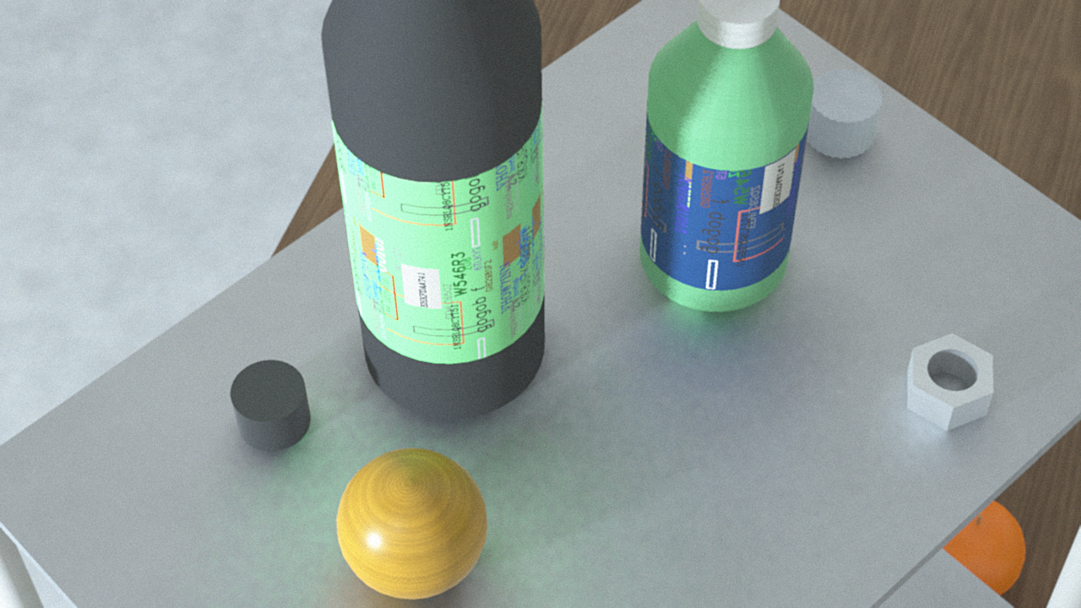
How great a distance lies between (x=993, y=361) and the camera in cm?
82.8

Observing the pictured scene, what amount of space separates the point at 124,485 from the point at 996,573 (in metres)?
0.80

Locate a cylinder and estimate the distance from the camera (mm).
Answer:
(270, 405), 791 mm

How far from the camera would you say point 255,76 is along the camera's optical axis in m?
2.66

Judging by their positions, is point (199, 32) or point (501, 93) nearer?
point (501, 93)

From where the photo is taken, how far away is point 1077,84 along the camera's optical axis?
177.1 centimetres

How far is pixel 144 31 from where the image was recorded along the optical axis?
8.889 feet

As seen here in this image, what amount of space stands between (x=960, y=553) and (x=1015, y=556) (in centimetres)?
4.2

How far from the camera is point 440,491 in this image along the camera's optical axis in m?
0.73

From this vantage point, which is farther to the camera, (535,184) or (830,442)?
(830,442)

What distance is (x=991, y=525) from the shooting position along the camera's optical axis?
1421 mm

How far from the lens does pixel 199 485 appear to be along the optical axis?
79.5 cm

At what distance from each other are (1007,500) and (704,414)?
0.77m

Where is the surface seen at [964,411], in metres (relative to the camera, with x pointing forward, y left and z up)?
(0.800, -0.170, -0.043)

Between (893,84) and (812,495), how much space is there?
104.2 centimetres

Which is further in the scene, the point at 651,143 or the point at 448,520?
the point at 651,143

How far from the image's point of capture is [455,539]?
2.390 feet

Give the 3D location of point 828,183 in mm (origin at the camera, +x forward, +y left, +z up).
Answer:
(886, -128, 54)

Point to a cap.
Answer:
(844, 113)
